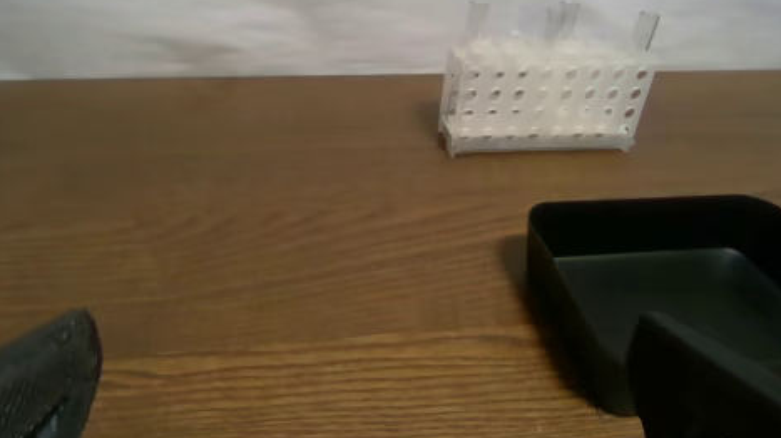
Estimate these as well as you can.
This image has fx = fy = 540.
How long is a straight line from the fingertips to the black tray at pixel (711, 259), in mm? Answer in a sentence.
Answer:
The separation between the fingertips and the black tray measures 381 millimetres.
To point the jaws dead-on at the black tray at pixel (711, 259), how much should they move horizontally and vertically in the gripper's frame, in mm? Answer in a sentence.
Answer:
The alignment correction needed for the black tray at pixel (711, 259) in the tool frame is 242 millimetres to the right and 167 millimetres down.
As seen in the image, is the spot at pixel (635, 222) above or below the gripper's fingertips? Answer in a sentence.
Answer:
The spot at pixel (635, 222) appears above the gripper's fingertips in the image.
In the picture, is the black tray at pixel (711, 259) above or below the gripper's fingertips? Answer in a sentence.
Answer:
The black tray at pixel (711, 259) appears above the gripper's fingertips in the picture.
